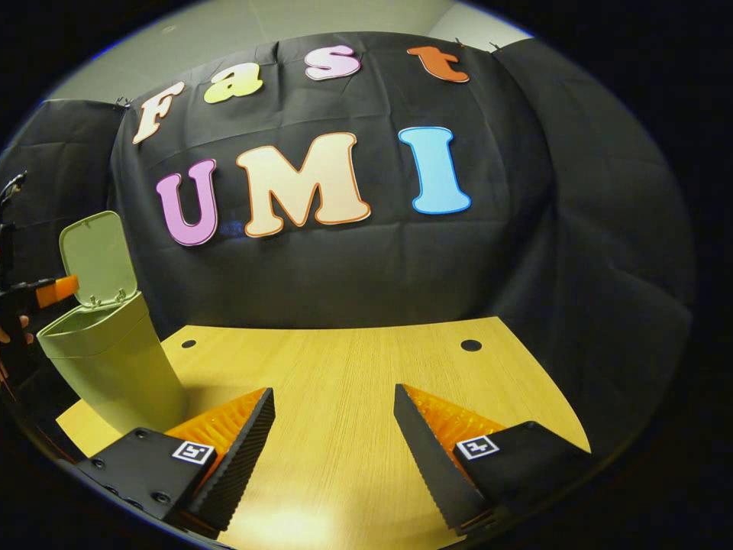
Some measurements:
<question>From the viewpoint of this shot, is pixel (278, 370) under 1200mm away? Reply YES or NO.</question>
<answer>YES</answer>
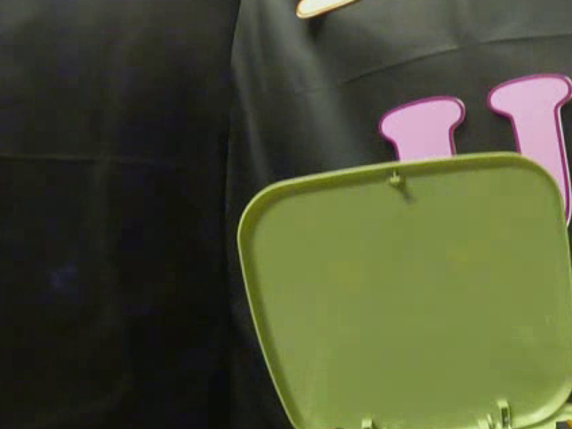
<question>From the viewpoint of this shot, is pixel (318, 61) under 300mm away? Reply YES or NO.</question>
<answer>NO</answer>
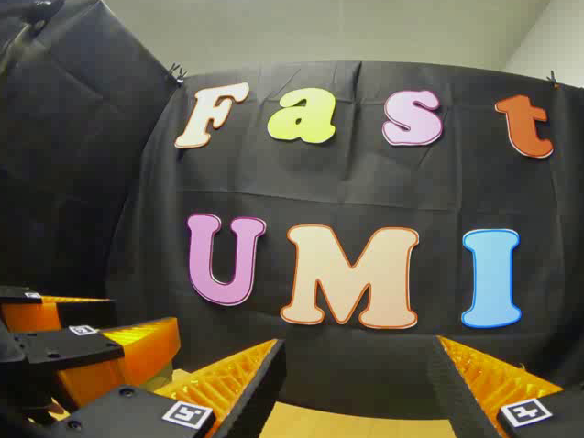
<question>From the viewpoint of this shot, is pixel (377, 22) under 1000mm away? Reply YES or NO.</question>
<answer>NO</answer>
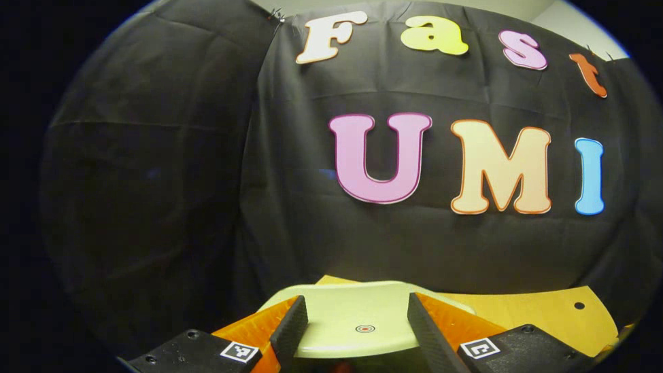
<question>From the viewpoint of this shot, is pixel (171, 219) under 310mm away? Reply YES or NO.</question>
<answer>NO</answer>
